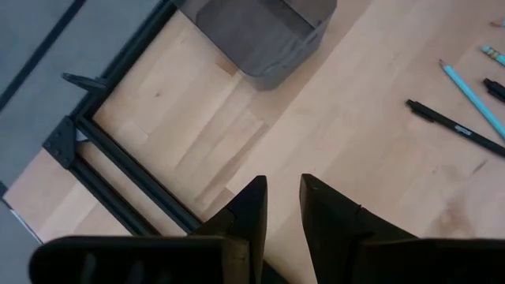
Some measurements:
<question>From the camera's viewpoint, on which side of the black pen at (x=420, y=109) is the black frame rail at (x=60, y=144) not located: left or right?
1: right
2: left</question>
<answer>1: right</answer>
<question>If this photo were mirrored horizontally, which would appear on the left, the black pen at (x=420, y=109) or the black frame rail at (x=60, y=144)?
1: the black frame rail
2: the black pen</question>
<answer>2: the black pen</answer>
